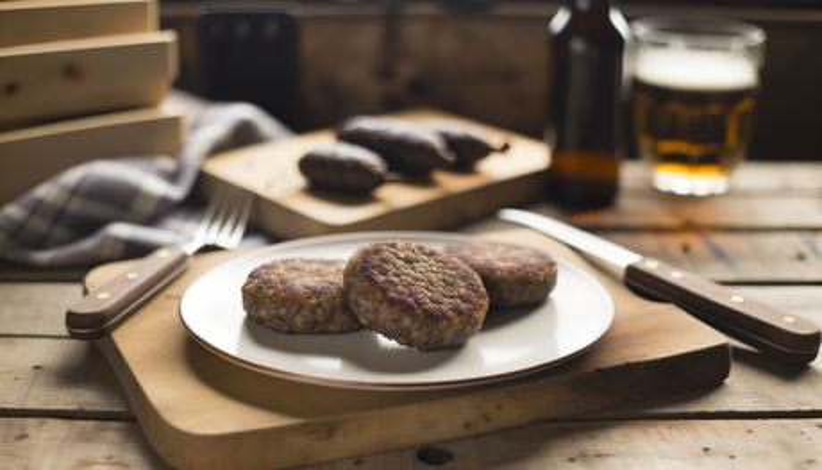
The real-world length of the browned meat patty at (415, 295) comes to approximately 76 mm.
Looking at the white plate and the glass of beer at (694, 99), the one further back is the glass of beer.
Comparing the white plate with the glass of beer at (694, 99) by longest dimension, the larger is the white plate.
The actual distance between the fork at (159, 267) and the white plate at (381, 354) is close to 171 mm.
